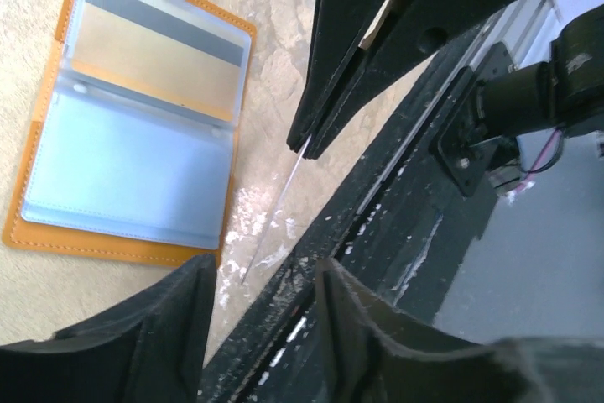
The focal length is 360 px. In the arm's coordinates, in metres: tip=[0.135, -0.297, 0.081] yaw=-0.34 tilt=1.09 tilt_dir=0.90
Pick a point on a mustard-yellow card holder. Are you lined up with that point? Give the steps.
Mustard-yellow card holder: at (33, 238)
Going straight down, the gripper lands at: (204, 261)
Gap right in the image ≈ -0.083 m
Gap up in the image ≈ 0.010 m
Image right, in the arm's axes = (cos(yaw), sin(yaw)) = (cos(-0.34), sin(-0.34)) = (0.943, -0.333)
Image up, in the arm's axes = (-sin(yaw), cos(yaw)) = (0.333, 0.943)
Move = gap right × image right + gap up × image up = -0.083 × (0.943, -0.333) + 0.010 × (0.333, 0.943) = (-0.075, 0.037) m
Goal = tip + move = (0.135, -0.297) + (-0.075, 0.037) = (0.060, -0.260) m
Distance to move = √((-0.075)² + 0.037²) = 0.084 m
Lined up (within 0.02 m)? 0.084 ≥ 0.02, so no
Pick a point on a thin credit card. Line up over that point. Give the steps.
Thin credit card: at (278, 201)
Going straight down, the gripper lands at: (204, 261)
Gap right in the image ≈ 0.050 m
Gap up in the image ≈ 0.039 m
Image right, in the arm's axes = (cos(yaw), sin(yaw)) = (cos(-0.34), sin(-0.34)) = (0.943, -0.333)
Image up, in the arm's axes = (-sin(yaw), cos(yaw)) = (0.333, 0.943)
Move = gap right × image right + gap up × image up = 0.050 × (0.943, -0.333) + 0.039 × (0.333, 0.943) = (0.060, 0.020) m
Goal = tip + move = (0.135, -0.297) + (0.060, 0.020) = (0.195, -0.277) m
Distance to move = √(0.060² + 0.020²) = 0.063 m
Lined up before the move (within 0.02 m)? 0.063 ≥ 0.02, so no
